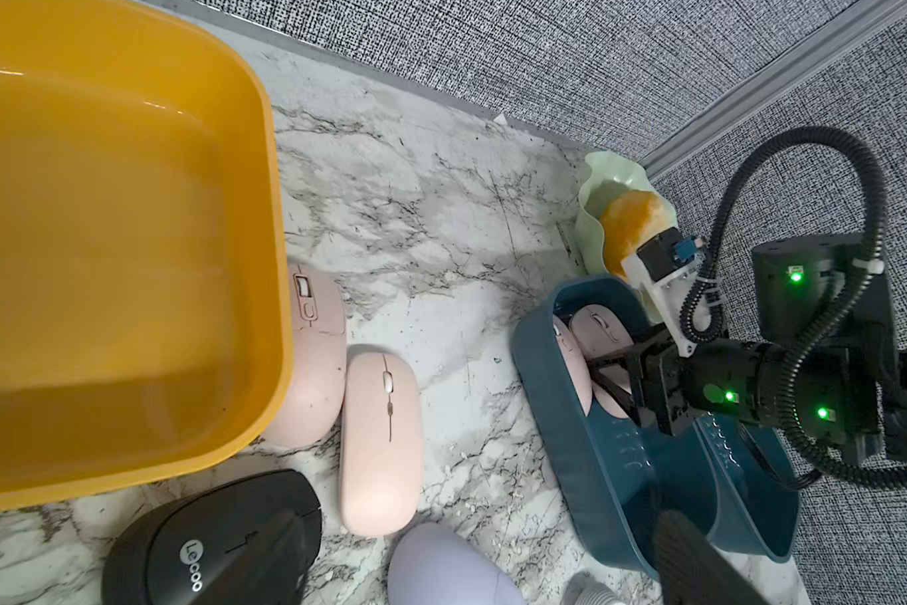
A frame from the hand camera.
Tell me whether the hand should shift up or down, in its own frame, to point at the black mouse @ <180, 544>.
The gripper should go down.
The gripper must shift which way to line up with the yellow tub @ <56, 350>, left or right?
Going by the photo, left.
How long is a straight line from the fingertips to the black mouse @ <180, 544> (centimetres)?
17.9 centimetres.
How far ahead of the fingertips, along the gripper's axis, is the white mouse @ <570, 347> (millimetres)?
Roughly 257 millimetres ahead of the tips.
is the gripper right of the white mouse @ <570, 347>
Nope.
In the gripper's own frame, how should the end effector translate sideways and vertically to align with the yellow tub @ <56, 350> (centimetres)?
The in-plane displacement from the gripper axis to the yellow tub @ <56, 350> amounts to 20.6 centimetres left and 4.0 centimetres down.
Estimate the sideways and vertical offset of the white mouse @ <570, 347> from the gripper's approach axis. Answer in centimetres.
It's 8.6 centimetres right and 13.3 centimetres down in the gripper's frame.
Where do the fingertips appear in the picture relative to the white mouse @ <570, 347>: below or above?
In the picture, the fingertips are below the white mouse @ <570, 347>.
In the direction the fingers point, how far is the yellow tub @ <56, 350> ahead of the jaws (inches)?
4.7 inches in the pointing direction.
